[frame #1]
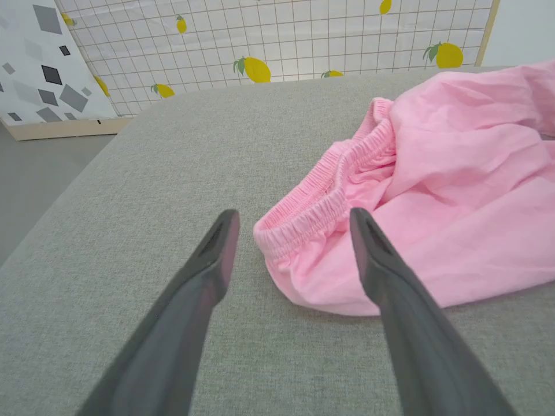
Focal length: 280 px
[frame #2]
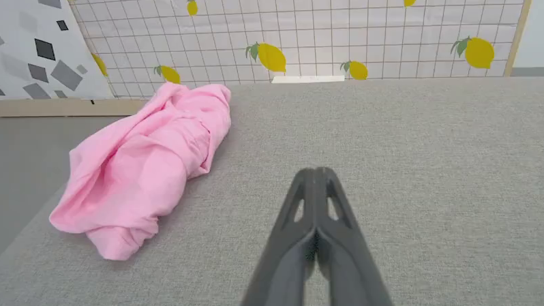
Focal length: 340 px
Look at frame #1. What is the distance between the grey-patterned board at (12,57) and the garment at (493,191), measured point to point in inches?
54.3 in
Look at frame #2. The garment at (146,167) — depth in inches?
11.3 in
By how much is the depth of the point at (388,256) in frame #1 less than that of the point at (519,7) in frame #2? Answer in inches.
27.5 in
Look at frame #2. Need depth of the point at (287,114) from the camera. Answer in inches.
16.0 in
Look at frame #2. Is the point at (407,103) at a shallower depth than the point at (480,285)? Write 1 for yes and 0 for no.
0
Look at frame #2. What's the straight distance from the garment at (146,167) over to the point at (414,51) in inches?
33.4 in
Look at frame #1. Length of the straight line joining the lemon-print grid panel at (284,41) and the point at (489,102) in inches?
29.5 in
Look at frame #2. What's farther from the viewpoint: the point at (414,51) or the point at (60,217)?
the point at (414,51)
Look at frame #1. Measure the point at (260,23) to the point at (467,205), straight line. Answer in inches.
32.5 in
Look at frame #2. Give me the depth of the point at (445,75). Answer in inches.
36.4 in
